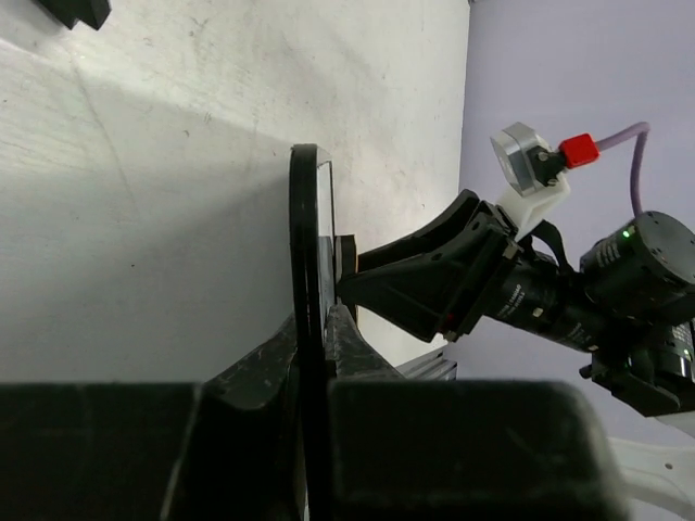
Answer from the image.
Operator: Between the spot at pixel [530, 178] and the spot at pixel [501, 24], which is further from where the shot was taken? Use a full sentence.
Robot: Measured from the camera, the farther of the spot at pixel [501, 24] and the spot at pixel [530, 178] is the spot at pixel [501, 24].
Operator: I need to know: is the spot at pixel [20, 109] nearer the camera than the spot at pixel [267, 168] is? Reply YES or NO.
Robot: YES
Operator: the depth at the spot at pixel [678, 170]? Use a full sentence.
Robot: From where the picture was taken, the spot at pixel [678, 170] is about 71.3 centimetres away.
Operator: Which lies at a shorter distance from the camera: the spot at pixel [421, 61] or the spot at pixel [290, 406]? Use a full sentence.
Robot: Of the two, the spot at pixel [421, 61] and the spot at pixel [290, 406], the one nearest the camera is the spot at pixel [290, 406].
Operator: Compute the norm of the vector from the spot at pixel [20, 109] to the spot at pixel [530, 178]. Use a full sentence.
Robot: Taking depth into account, the spot at pixel [20, 109] and the spot at pixel [530, 178] are 27.5 centimetres apart.
